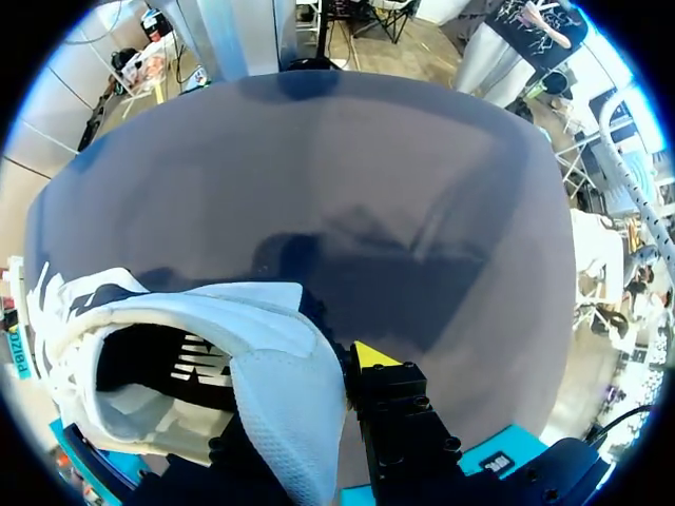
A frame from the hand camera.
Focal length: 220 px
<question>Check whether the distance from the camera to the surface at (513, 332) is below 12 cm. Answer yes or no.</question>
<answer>no</answer>
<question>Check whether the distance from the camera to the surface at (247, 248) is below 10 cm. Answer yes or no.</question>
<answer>no</answer>
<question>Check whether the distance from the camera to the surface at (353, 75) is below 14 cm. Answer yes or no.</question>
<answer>no</answer>
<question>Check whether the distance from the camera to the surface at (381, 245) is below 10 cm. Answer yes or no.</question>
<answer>no</answer>
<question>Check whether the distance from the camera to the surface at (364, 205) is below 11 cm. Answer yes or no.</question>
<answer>no</answer>
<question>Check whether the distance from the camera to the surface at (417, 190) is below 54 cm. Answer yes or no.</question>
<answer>yes</answer>
